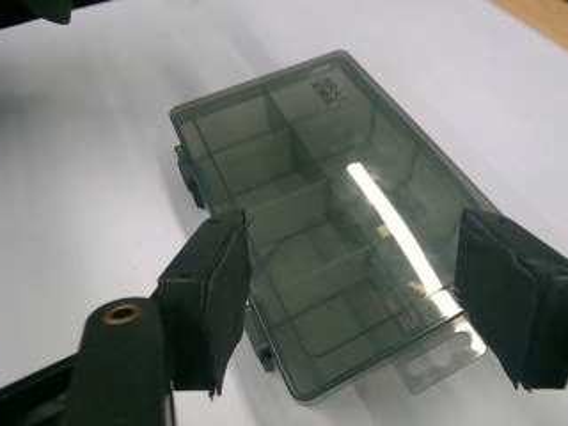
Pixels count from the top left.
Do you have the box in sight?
yes
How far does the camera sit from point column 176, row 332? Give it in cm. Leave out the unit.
7.0
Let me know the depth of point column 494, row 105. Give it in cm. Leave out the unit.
29.6
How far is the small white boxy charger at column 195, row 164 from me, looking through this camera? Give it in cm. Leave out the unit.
not in the image
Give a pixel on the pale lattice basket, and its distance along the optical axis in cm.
no pale lattice basket in this image
